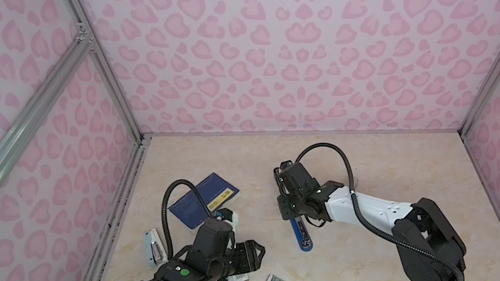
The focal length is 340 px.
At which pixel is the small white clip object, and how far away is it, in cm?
(154, 246), 94.6 cm
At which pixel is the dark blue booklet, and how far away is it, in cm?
(218, 193), 105.0 cm
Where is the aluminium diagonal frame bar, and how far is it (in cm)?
(76, 49), 87.9 cm
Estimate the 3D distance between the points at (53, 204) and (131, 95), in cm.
44.1
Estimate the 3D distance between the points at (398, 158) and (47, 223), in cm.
103.2
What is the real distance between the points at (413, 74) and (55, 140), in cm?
103.0
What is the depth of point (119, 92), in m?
1.092
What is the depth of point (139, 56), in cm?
102.1
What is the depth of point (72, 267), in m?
0.908
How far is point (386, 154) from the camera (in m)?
1.185
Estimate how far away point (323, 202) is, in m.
0.703
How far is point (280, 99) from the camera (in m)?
1.149
